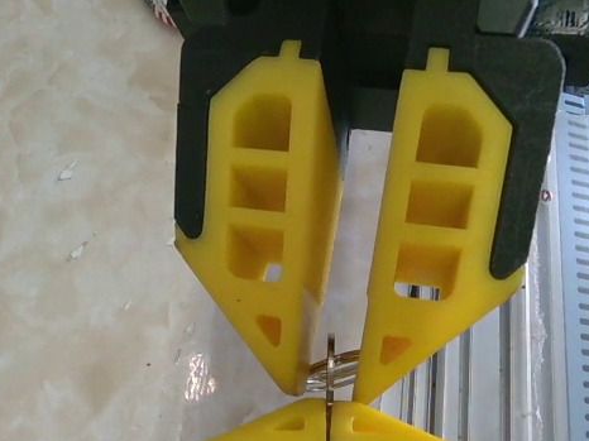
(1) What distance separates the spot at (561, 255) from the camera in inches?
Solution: 13.8 inches
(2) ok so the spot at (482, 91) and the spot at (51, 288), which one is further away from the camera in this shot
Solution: The spot at (51, 288)
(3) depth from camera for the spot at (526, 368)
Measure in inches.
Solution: 12.4 inches
